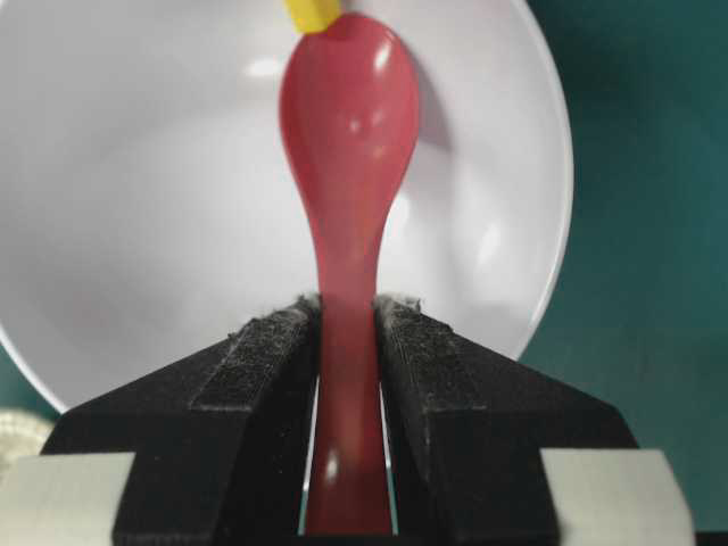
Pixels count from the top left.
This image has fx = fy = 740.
Tell me the depth offset from the spot at (538, 178) to the spot at (635, 248). 0.054 metres
What's the range from the camera to the spot at (453, 120)? 0.215 metres
Given the spot at (512, 304) and the spot at (438, 246), return the one closer to the camera. the spot at (512, 304)
How much distance separates the camera from the spot at (673, 35)? 0.233 metres
How much distance separates the camera from the spot at (199, 253)? 0.241 metres
Give the 3D distance separating the spot at (453, 120) and the spot at (199, 253). 0.092 metres
How distant is the spot at (438, 246) from the spot at (538, 178)? 0.046 metres
